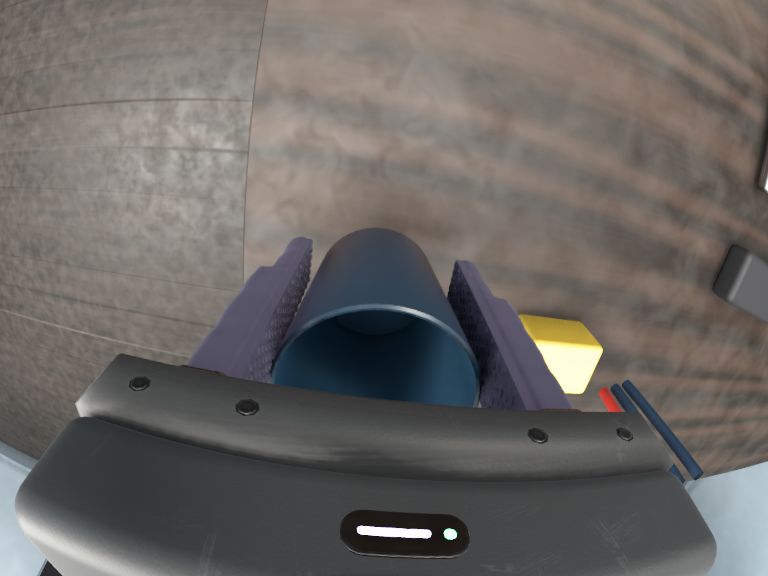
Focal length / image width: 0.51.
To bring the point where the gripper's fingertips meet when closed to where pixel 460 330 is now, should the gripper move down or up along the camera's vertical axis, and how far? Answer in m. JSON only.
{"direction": "down", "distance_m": 0.024}

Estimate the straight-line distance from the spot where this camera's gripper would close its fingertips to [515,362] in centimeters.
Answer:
10.4

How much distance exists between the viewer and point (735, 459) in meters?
0.463

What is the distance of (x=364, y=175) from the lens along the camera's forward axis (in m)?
0.281

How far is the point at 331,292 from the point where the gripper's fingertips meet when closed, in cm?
7.5

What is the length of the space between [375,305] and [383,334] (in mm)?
118

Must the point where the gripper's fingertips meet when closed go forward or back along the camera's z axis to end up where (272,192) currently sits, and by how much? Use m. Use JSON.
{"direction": "forward", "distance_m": 0.077}

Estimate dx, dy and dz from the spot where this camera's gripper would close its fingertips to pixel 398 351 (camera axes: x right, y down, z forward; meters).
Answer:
(0.009, 0.045, 0.008)

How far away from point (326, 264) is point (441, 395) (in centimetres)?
7.9

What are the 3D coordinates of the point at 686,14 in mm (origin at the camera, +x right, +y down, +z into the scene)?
(266, -240, 212)

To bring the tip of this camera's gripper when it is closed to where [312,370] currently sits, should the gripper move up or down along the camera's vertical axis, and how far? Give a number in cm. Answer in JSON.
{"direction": "down", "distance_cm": 4.8}

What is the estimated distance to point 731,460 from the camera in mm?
462

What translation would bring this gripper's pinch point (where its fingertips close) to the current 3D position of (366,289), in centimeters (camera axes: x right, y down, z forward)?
(-0.5, 1.0, -7.8)

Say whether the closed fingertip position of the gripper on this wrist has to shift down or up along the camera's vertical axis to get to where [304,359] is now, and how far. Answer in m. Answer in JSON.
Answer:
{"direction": "down", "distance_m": 0.042}

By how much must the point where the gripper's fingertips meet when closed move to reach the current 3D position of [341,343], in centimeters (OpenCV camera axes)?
(-2.2, 4.0, 0.8)

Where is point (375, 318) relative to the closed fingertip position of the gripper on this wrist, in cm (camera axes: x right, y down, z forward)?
(-0.4, 2.8, 2.2)

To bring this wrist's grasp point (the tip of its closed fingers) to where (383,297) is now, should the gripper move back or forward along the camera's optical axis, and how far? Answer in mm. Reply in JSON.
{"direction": "back", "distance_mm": 84}

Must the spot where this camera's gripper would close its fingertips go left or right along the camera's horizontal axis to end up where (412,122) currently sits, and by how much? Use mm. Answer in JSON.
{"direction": "right", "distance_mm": 22}

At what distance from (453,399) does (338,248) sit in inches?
3.62

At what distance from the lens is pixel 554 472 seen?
0.064m
